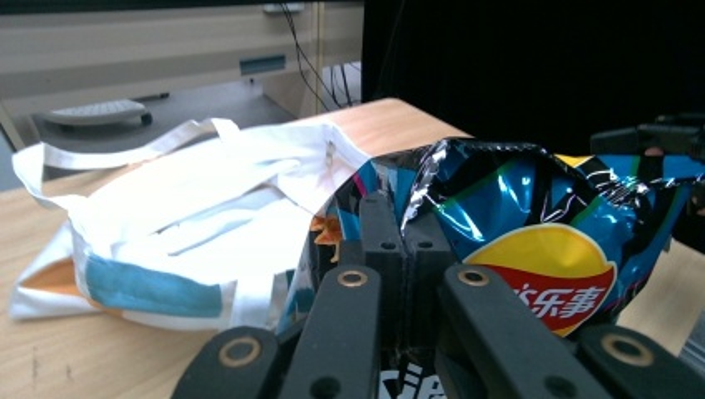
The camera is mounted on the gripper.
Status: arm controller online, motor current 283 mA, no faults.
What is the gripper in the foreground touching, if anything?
The gripper's dark fingers are at the opening of a shiny blue snack bag.
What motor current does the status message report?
The reported motor current is 283 mA.
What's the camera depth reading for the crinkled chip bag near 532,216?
108 mm
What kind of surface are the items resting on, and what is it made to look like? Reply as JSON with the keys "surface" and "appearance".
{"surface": "table", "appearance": "light wood"}
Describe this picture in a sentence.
A dark gripper reaches toward an open, shiny blue snack bag with a yellow and red logo, next to a white bag with handles on a wooden table.
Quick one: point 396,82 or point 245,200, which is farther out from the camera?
point 396,82
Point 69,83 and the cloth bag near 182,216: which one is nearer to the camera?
the cloth bag near 182,216
